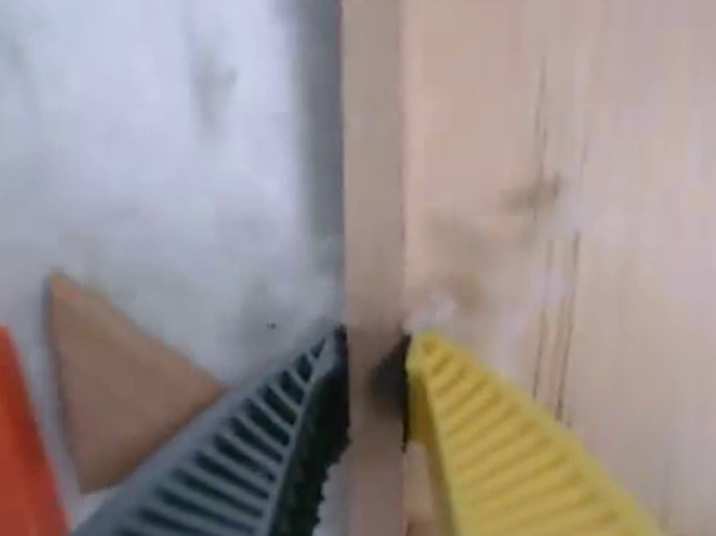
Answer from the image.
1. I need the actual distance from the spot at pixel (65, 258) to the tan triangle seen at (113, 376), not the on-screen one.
21 mm
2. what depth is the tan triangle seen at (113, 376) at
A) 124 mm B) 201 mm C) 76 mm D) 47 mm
A
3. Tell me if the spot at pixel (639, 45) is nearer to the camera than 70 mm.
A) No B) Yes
A
